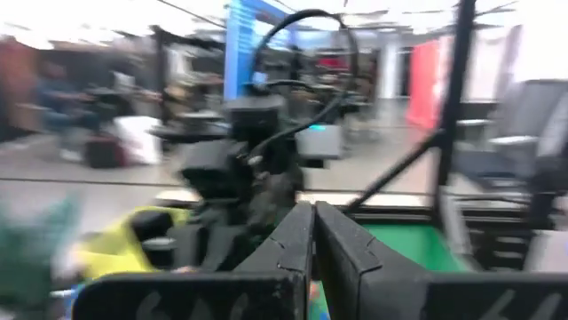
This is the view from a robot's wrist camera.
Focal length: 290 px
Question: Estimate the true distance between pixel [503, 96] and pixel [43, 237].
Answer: about 4.63 m

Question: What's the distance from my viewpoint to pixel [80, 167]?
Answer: about 3.73 m

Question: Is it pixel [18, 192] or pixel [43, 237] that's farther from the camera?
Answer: pixel [18, 192]

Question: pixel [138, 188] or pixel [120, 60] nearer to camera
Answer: pixel [138, 188]

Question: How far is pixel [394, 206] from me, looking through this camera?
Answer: about 0.77 m

